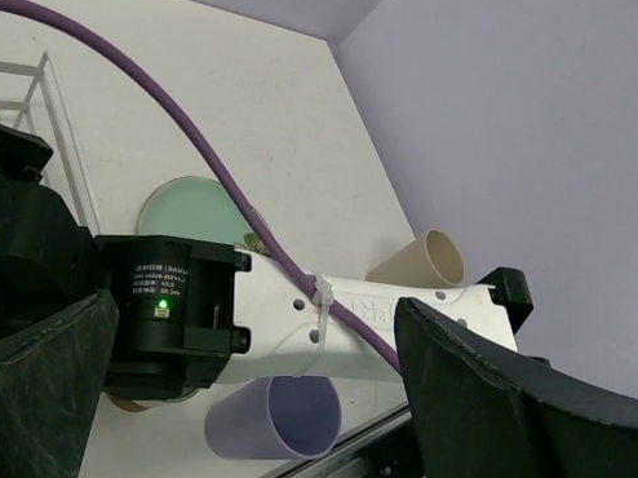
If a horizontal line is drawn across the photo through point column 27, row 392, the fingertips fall above it.
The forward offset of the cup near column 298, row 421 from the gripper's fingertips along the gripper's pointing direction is 10.1 centimeters.
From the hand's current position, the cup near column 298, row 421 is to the right.
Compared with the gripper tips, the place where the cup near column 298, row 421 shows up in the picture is lower.
